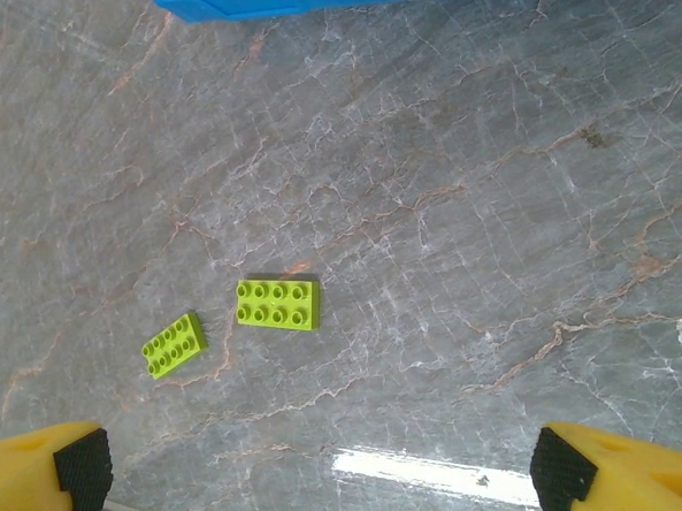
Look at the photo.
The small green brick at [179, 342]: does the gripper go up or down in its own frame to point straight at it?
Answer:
Move the gripper down.
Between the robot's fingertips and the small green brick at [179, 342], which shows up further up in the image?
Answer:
In the image, the small green brick at [179, 342] appears further up.
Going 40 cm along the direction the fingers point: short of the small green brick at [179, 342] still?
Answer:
no
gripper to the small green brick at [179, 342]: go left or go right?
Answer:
Left for the small green brick at [179, 342].
